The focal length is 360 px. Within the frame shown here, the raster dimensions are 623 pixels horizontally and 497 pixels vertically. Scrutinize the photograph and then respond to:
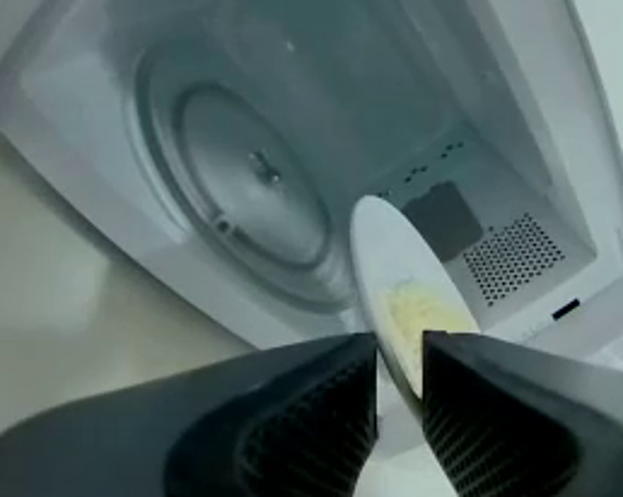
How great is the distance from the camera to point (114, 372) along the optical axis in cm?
18.2

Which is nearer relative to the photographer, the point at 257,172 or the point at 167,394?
the point at 167,394

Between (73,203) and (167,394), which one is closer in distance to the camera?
(167,394)

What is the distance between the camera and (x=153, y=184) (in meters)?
0.193

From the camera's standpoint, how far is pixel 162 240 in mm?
195

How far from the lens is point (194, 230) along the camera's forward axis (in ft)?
0.665

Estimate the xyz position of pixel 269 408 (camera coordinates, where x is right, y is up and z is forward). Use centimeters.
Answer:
(-1.0, -3.5, 8.1)

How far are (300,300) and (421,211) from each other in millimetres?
169

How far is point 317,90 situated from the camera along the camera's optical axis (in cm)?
38.1

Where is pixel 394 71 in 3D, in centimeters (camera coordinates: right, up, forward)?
(8.7, 19.5, 36.3)

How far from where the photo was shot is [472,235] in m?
0.290

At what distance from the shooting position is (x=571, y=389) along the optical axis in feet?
0.215

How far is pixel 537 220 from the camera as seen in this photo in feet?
0.813

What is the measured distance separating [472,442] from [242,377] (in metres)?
0.063

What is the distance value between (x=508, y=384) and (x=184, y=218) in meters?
0.173

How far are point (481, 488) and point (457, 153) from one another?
348 mm

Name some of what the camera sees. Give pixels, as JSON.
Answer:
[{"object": "glass turntable", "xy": [235, 196]}]

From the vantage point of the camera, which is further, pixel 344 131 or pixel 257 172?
pixel 344 131
